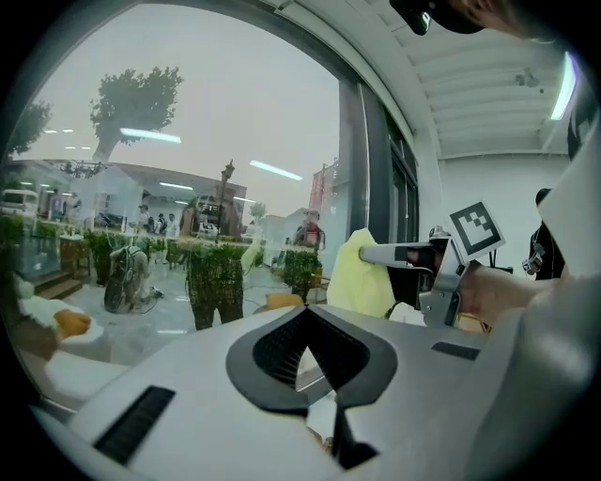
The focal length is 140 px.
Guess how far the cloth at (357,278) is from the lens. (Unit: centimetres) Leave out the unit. 20.7
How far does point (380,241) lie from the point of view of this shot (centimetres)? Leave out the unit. 65.3
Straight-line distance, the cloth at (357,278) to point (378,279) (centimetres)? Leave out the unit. 3.5
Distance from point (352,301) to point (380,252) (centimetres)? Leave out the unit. 8.6
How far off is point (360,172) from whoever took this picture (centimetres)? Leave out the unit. 76.9
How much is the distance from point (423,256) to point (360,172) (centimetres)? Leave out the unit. 76.8
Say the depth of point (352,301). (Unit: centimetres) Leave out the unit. 20.2
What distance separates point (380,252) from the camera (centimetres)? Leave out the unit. 18.9
